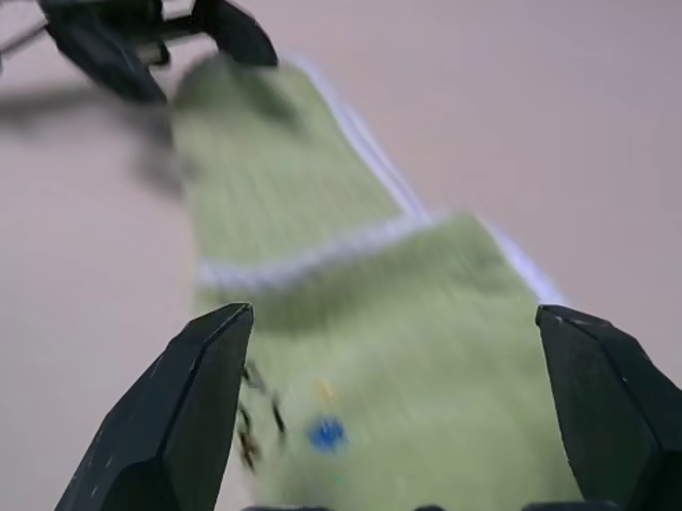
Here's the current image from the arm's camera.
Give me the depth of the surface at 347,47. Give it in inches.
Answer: about 16.9 in
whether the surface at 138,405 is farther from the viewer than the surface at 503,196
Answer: no
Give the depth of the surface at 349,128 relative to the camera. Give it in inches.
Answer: about 13.2 in
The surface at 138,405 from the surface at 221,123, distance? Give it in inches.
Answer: about 10.7 in
